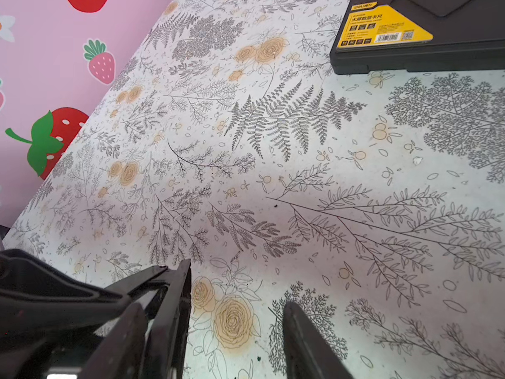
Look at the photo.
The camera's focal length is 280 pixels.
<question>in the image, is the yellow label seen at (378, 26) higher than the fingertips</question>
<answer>yes</answer>
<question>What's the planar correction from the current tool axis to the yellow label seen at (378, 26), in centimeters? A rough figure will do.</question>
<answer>16 centimeters to the right and 7 centimeters up</answer>
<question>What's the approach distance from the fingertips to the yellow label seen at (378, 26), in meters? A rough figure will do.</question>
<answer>about 0.23 meters</answer>
